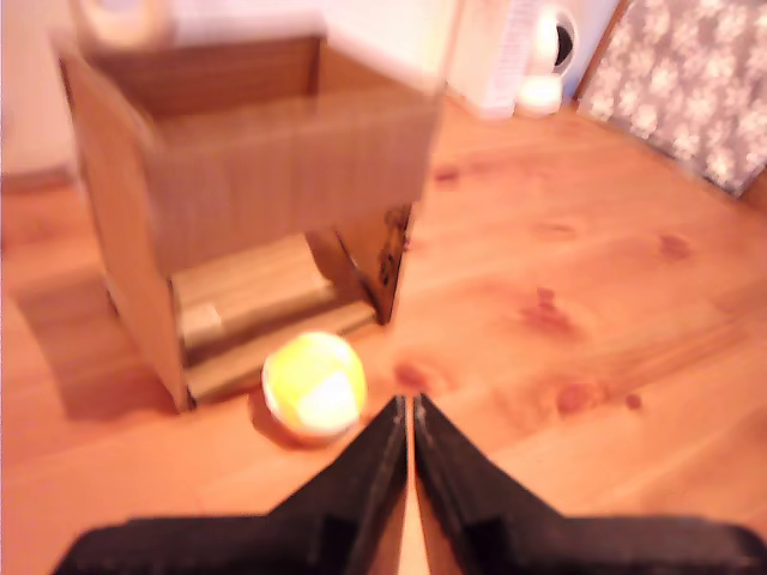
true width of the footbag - 0.058 m
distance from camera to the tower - 0.238 m
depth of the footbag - 0.290 m
